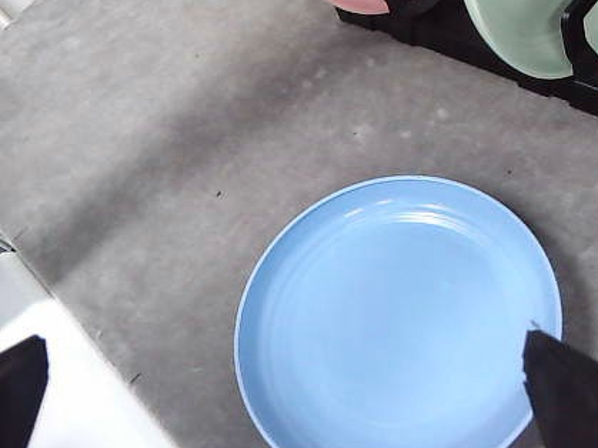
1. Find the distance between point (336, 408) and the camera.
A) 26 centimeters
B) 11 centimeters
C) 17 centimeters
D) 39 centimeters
D
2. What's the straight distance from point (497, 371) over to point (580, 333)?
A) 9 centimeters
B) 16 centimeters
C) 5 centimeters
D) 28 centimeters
C
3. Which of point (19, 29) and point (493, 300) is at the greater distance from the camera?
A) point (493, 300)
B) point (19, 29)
B
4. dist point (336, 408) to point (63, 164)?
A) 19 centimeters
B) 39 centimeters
B
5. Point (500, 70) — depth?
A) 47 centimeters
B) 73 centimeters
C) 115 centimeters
A
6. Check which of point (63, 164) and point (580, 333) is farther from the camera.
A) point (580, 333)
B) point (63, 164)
B
